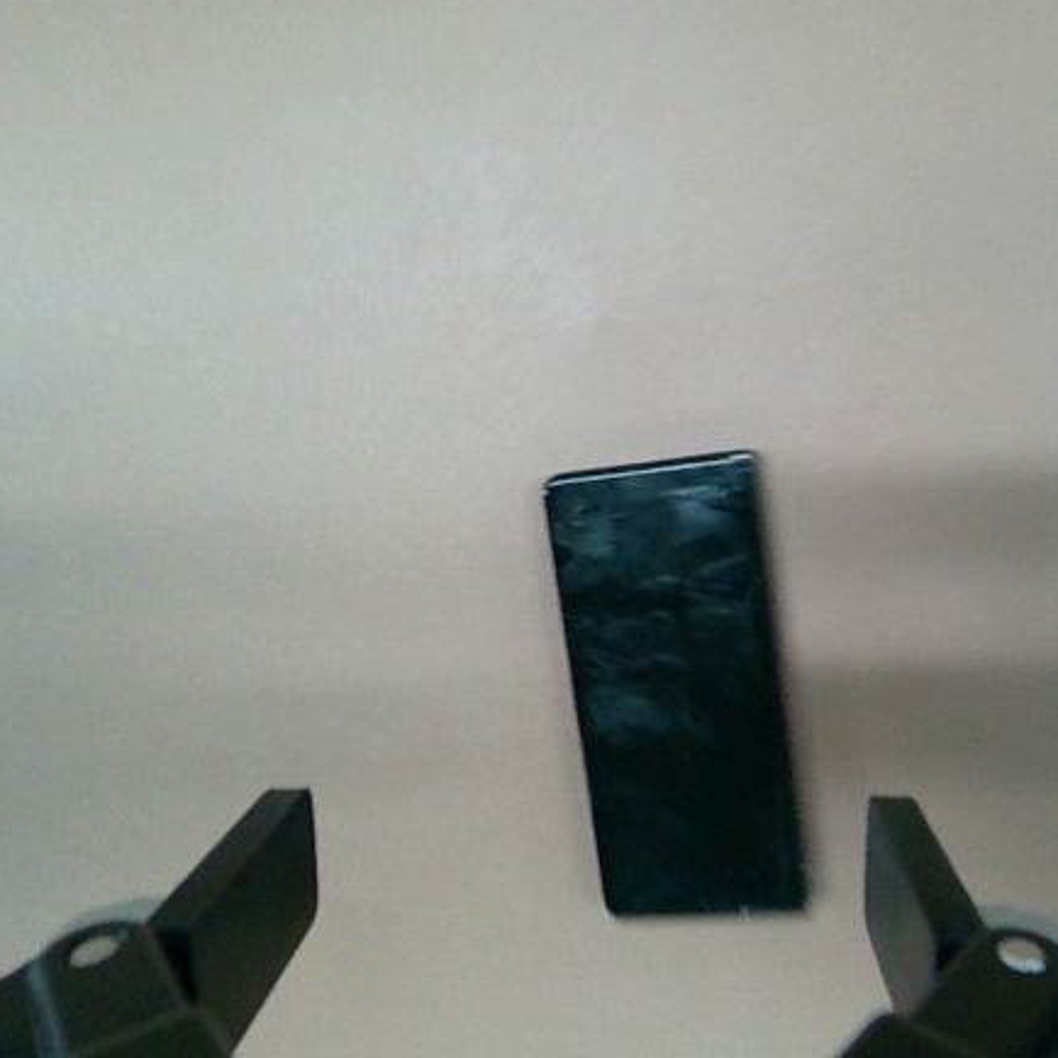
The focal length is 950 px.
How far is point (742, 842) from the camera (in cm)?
32.0
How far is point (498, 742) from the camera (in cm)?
33.7
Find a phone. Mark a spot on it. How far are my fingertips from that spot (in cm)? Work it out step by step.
Where the fingertips would meet: pixel (599, 820), depth ≈ 16.4 cm
Phone: pixel (659, 544), depth ≈ 31.3 cm
Ahead = object depth − fingertip depth = 31.3 − 16.4 = 14.9 cm
Right of the fingertips ≈ 1.0 cm
Down from the fingertips ≈ -3.7 cm
Straight-line distance = √(ahead² + right² + down²) = √(14.9² + 1.0² + (-3.7)²) = 15.4 cm
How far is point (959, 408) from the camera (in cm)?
29.8
